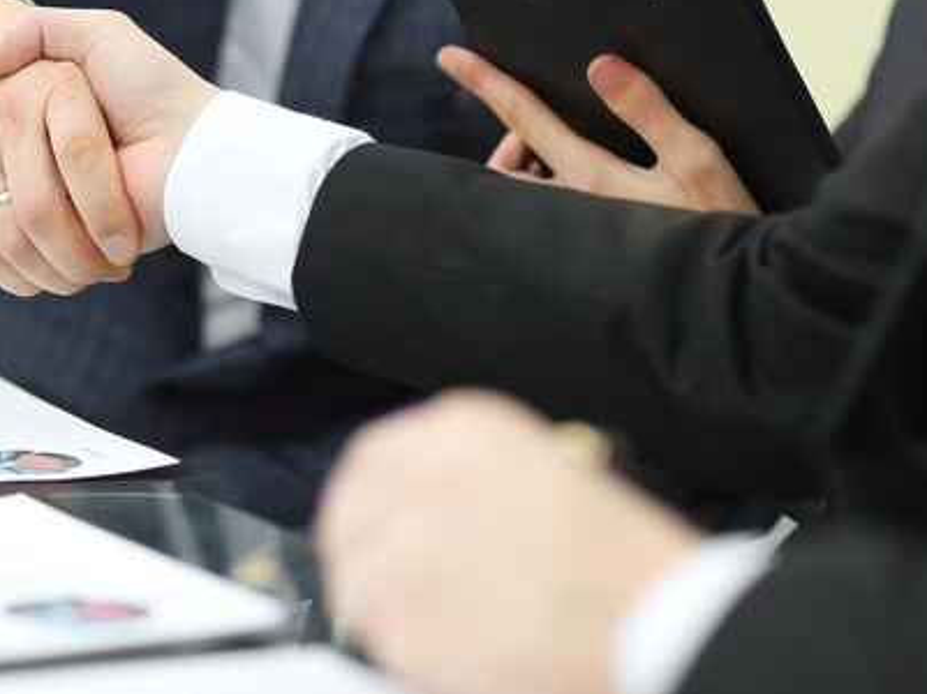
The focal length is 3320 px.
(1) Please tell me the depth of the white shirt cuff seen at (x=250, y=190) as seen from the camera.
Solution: about 1.64 m
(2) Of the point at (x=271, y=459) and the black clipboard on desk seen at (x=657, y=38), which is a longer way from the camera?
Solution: the point at (x=271, y=459)
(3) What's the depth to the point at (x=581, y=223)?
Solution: about 1.49 m
